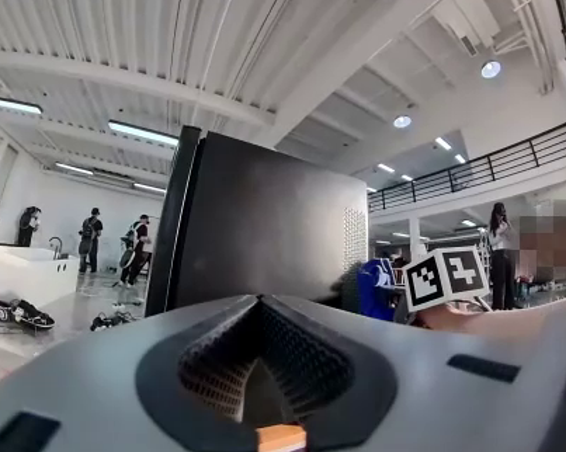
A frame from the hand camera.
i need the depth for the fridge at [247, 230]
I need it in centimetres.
approx. 31.9 cm

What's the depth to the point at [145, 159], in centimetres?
approx. 385.8 cm

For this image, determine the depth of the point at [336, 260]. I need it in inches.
approx. 15.8 in

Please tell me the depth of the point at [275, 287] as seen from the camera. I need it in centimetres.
approx. 33.4 cm

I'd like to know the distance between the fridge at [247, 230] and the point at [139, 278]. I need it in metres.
approx. 5.000 m

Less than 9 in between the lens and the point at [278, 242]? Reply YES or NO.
NO

